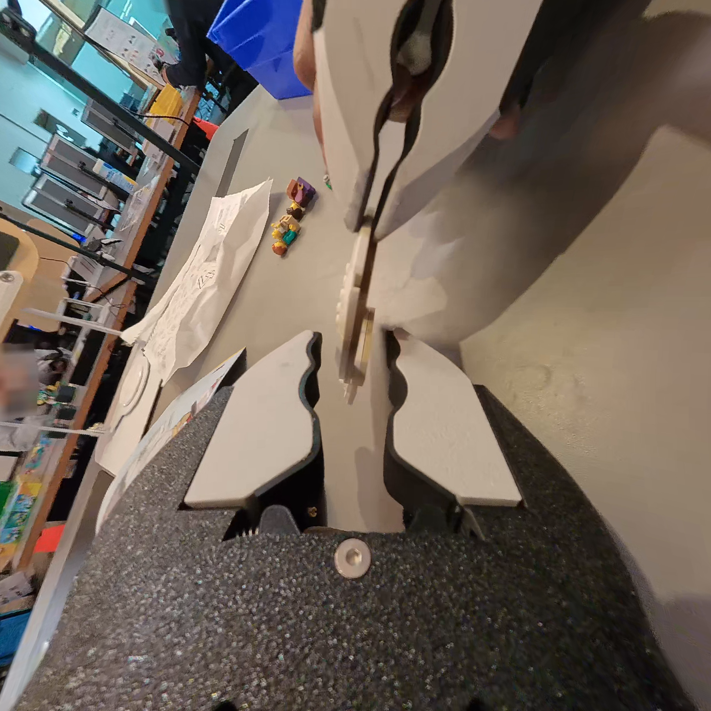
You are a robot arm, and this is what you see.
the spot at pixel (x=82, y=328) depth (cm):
175.0
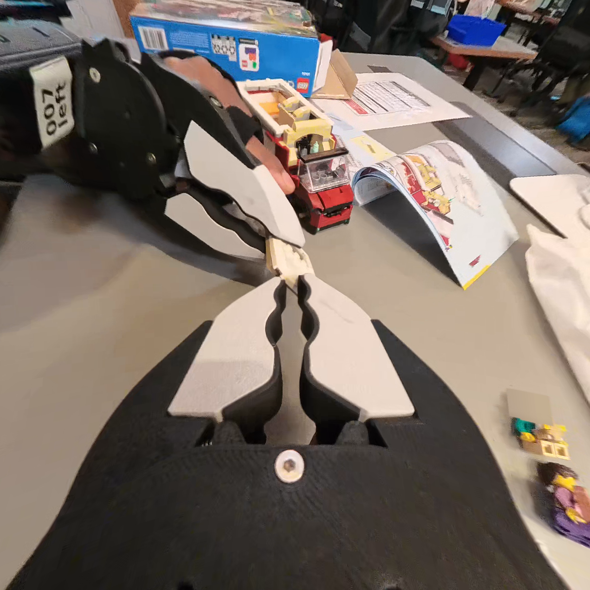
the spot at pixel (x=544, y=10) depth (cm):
291.5
